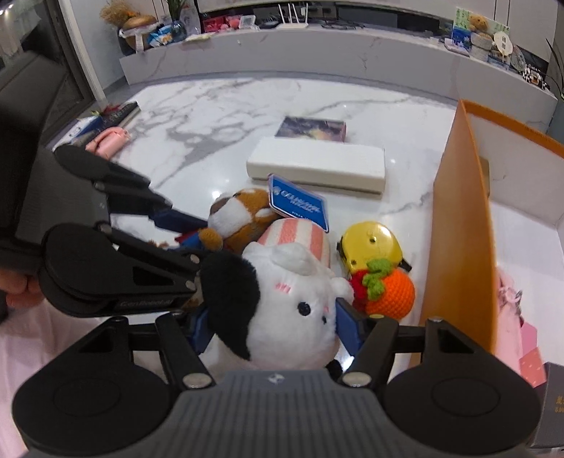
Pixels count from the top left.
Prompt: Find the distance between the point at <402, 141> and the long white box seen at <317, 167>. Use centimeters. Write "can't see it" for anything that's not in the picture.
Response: 16.2

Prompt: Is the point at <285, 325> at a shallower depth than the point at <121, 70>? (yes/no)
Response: yes

